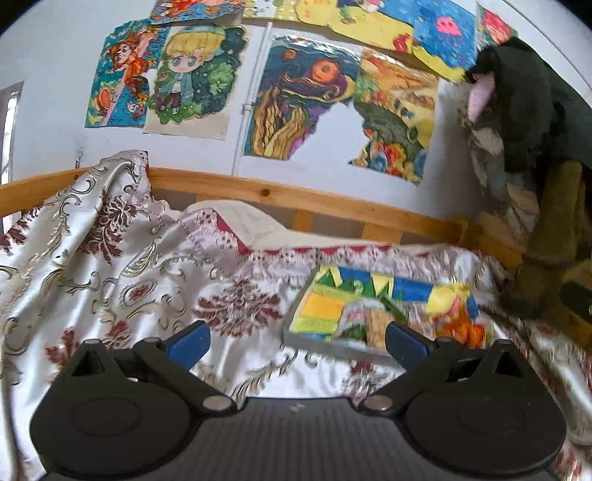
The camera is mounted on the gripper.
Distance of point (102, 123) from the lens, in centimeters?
61.6 cm

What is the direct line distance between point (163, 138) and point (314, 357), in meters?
0.689 m

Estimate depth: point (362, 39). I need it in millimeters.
592 mm

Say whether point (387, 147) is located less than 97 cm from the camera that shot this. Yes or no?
Yes

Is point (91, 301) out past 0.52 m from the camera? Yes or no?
No

